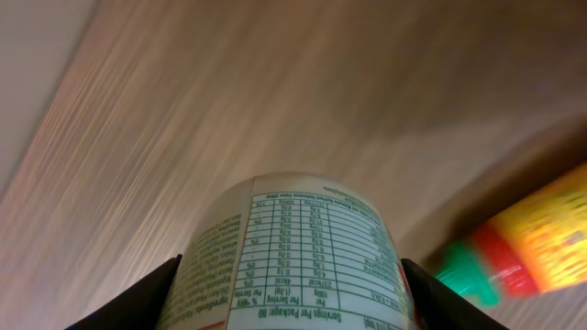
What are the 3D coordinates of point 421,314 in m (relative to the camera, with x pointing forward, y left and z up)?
(0.075, -0.033, -0.038)

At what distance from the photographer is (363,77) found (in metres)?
0.221

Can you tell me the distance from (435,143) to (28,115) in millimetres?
340

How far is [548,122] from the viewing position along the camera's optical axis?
20.0 cm

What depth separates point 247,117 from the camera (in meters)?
0.234

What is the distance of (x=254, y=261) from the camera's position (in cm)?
6.4

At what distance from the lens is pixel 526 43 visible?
0.204 meters

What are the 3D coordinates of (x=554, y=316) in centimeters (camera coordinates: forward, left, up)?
(19.4, -17.3, -10.0)

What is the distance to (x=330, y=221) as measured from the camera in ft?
0.247

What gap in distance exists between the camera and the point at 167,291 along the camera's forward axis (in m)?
0.078

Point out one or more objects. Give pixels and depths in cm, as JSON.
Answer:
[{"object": "blurred bottle", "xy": [523, 238], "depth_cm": 17.6}, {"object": "white container", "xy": [303, 234], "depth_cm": 7.0}]

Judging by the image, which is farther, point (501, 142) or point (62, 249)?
point (62, 249)

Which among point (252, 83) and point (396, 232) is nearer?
point (396, 232)

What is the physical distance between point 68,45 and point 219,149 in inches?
6.70

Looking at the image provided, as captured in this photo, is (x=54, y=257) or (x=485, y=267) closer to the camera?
(x=485, y=267)

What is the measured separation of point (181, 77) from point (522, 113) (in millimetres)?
256

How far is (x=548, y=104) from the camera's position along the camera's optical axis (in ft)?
0.657

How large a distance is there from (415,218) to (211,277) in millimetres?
182
